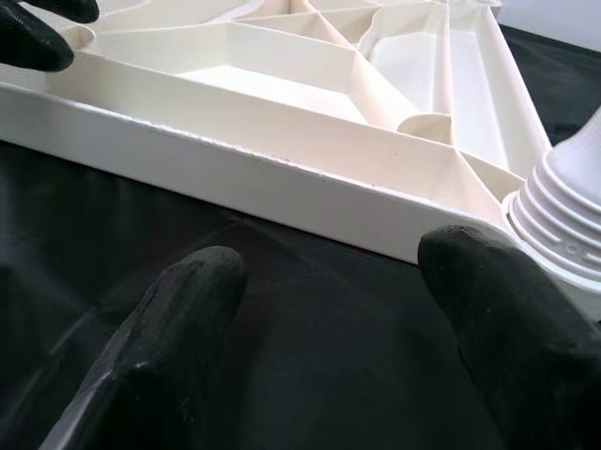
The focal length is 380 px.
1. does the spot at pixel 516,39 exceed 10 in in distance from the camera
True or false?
true
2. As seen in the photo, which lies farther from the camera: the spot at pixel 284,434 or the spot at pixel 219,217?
spot at pixel 219,217
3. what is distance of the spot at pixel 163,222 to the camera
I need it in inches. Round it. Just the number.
6
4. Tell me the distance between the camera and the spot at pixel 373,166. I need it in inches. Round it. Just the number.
6
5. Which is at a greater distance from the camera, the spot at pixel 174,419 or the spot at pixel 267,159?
spot at pixel 267,159
